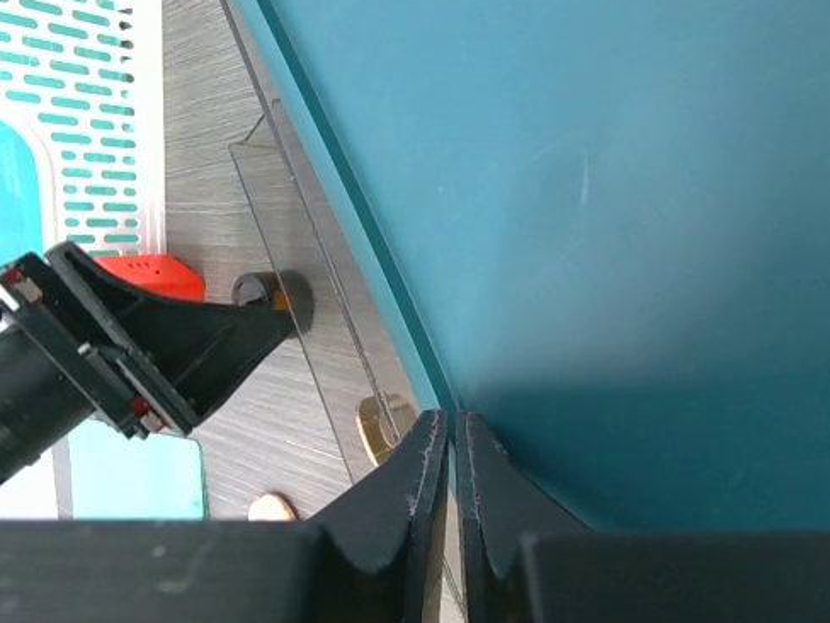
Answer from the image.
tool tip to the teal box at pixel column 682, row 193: 0.07 metres
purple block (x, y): no purple block visible
